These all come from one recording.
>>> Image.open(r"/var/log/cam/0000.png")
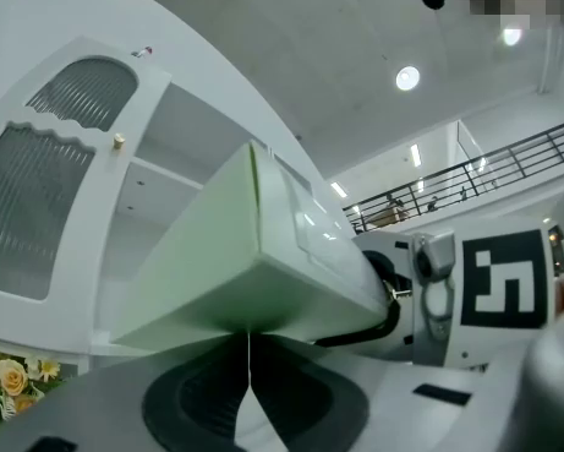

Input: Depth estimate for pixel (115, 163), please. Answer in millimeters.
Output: The depth is 219 mm.
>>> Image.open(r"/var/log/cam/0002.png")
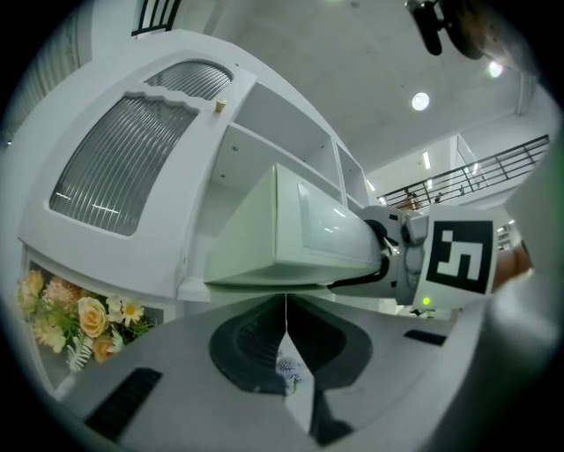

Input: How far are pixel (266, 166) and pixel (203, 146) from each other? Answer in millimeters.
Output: ~189 mm
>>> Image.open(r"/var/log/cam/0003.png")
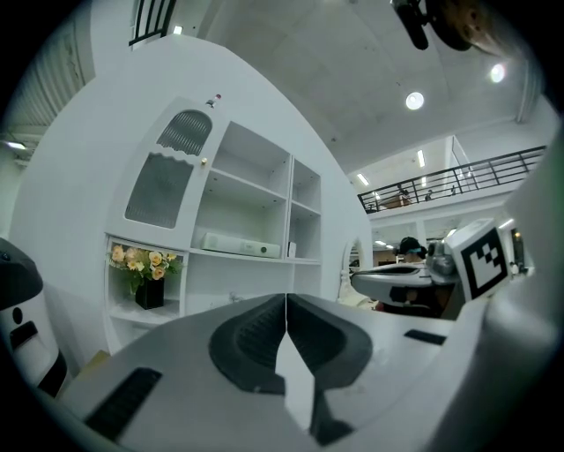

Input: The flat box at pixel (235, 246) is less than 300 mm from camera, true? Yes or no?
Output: no
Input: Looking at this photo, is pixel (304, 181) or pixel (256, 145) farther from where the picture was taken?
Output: Pixel (304, 181) lies farther out.
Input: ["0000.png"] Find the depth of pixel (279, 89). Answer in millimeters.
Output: Looks like 3239 mm.
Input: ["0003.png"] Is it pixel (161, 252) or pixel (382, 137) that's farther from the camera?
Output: Pixel (382, 137) is farther.
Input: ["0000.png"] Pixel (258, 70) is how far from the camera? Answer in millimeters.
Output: Around 2824 mm.
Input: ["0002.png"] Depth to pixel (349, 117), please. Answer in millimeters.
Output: Approximately 2768 mm.
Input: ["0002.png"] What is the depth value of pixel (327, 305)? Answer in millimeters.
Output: About 81 mm.
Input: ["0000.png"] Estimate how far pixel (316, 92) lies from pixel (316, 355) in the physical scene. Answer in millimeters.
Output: About 4330 mm apart.
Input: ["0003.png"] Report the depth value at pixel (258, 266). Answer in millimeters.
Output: Around 779 mm.
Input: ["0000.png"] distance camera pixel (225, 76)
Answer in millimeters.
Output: Roughly 1117 mm.
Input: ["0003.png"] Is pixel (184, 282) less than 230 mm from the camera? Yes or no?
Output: no
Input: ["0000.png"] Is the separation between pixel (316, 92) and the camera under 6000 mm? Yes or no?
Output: yes
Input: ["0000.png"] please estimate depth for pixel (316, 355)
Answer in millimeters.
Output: Around 59 mm.
